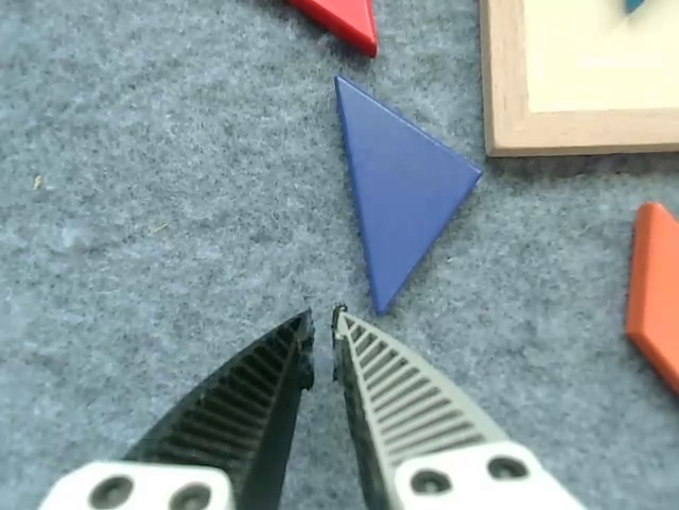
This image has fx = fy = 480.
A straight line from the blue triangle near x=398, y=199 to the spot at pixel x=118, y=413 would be 0.098 m long.
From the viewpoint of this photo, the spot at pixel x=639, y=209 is 0.128 m away.
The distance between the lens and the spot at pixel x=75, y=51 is 0.141 m.
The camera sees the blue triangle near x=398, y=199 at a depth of 0.126 m.
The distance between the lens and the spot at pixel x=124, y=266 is 0.137 m.
